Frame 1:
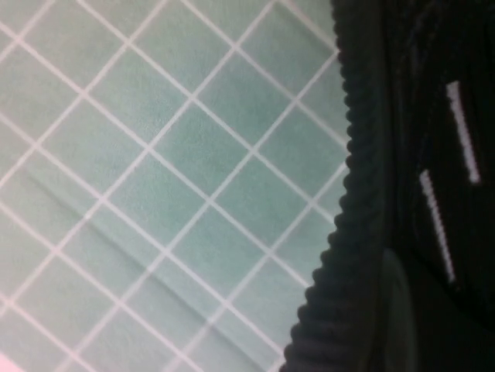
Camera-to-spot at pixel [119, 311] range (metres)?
about 0.279 m

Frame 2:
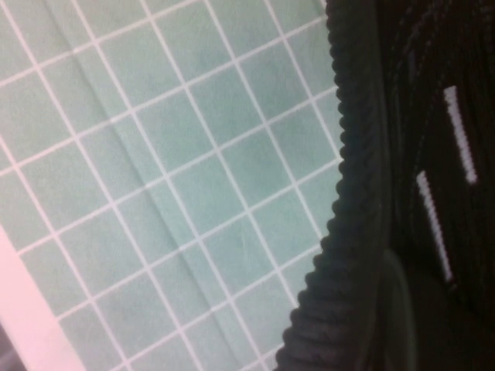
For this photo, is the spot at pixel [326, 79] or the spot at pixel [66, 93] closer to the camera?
the spot at pixel [66, 93]

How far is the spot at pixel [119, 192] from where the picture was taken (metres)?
about 0.318 m

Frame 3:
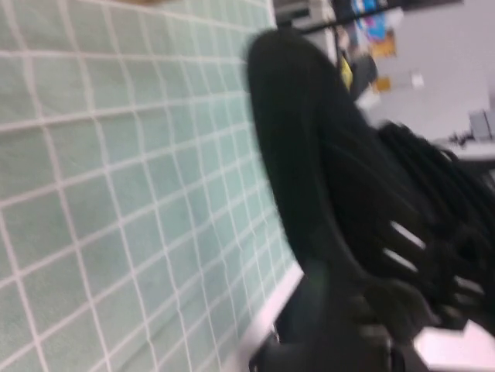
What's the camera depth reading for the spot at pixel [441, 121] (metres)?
about 2.200 m

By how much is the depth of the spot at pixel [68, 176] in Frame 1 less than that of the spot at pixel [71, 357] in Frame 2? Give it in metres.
0.042 m

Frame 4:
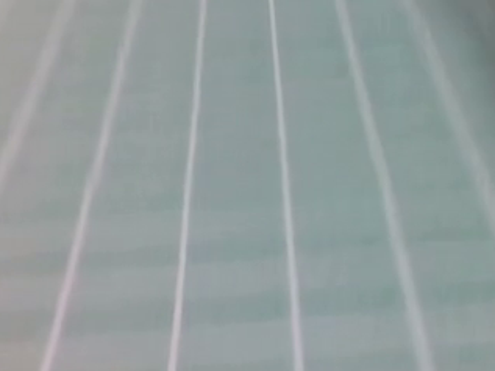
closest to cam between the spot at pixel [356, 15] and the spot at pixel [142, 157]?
the spot at pixel [142, 157]

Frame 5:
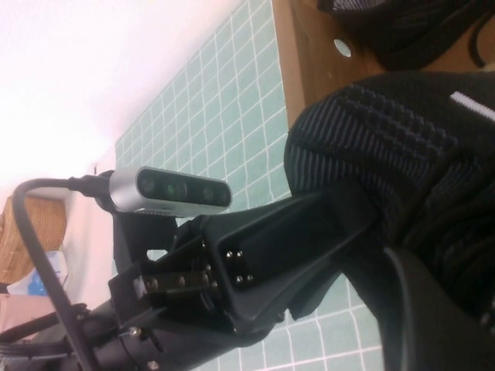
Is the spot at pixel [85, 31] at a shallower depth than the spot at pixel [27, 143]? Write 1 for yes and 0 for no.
1

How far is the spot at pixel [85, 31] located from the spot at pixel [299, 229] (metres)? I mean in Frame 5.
about 0.660 m

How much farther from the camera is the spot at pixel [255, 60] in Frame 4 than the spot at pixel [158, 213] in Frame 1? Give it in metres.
0.283 m

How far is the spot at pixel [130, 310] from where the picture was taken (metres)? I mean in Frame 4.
about 0.381 m

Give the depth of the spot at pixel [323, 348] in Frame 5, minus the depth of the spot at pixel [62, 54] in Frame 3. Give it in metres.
0.195 m

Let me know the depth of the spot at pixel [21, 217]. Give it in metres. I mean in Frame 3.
about 0.258 m

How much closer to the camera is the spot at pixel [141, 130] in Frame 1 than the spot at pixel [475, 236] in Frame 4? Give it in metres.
0.121 m

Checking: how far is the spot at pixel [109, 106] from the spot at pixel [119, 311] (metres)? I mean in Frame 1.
about 0.121 m

